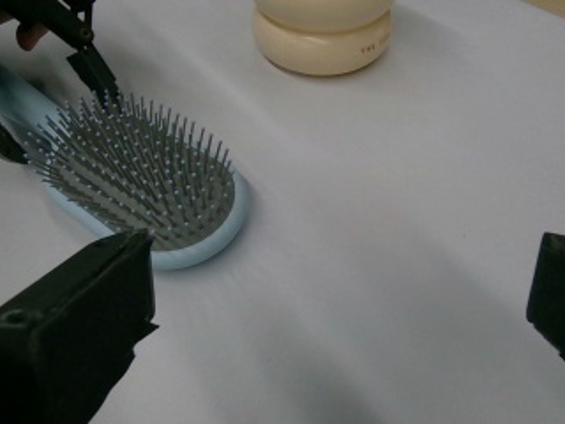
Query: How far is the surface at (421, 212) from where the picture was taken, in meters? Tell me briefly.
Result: Relative to the camera, the surface at (421, 212) sits at a depth of 0.199 m.
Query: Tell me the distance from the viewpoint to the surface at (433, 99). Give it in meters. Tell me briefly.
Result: Measured from the camera, the surface at (433, 99) is 0.252 m away.
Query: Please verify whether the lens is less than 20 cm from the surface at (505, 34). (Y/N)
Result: N
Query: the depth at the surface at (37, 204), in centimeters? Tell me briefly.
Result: From the lens, the surface at (37, 204) is about 21.6 cm away.
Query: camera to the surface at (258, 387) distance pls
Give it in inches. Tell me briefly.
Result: Along the camera's viewing axis, the surface at (258, 387) is 6.1 in out.
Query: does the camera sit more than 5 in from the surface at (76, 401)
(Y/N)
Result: N
